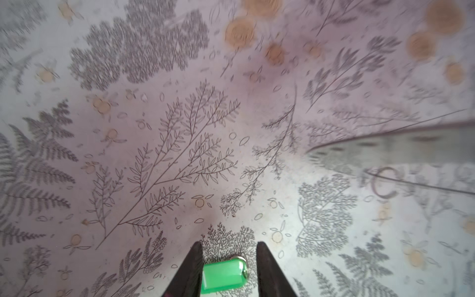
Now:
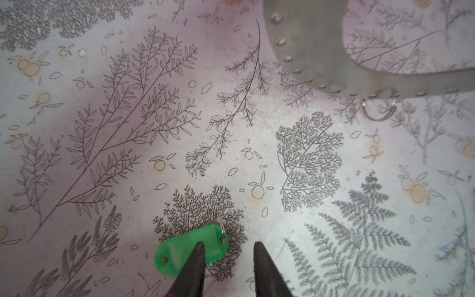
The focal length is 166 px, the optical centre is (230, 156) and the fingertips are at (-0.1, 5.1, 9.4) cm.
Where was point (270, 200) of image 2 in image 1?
[286, 245]
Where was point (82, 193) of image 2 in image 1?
[137, 217]
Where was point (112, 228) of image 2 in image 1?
[159, 249]
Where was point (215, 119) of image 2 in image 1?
[249, 169]
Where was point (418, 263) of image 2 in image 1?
out of view
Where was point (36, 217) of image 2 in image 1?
[102, 231]
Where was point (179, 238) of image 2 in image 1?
[210, 265]
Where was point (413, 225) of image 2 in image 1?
[407, 285]
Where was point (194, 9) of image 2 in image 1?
[241, 66]
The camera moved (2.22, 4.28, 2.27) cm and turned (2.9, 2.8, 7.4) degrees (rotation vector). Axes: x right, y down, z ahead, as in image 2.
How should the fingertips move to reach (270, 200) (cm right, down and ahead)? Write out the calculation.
Same point in image 1: (286, 245)
Lens distortion: small, but non-square pixels can throw off triangulation
Estimated depth ≈ 11.9 cm
Right of the camera ≈ 2.8 cm
Down from the camera ≈ 3.0 cm
From the fingertips = (right, down, depth) - fingertips = (2.8, 3.0, 11.9) - (-0.1, 5.1, 9.4) = (2.9, -2.1, 2.5) cm
Between the fingers? no
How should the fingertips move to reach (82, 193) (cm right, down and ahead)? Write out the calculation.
Same point in image 1: (137, 217)
Lens distortion: small
Without the rotation = (137, 217) rotated by (-2.9, -2.8, -7.4) degrees = (134, 241)
Disparity in x = 134 - 82 = 52 px
Pixels from centre = 134 - 230 = -96 px
Depth = (focal length × move right - pixels from centre × move ahead) / disparity = (166 × 2.22 - (-96) × 2.27) / 52 = (368.52 - (-217.92)) / 52 = 586.44 / 52 = 11.3 cm
Right of the camera ≈ -10.1 cm
Down from the camera ≈ 2.3 cm
From the fingertips = (right, down, depth) - fingertips = (-10.1, 2.3, 11.3) - (-0.1, 5.1, 9.4) = (-10.0, -2.8, 1.9) cm
Between the fingers? no
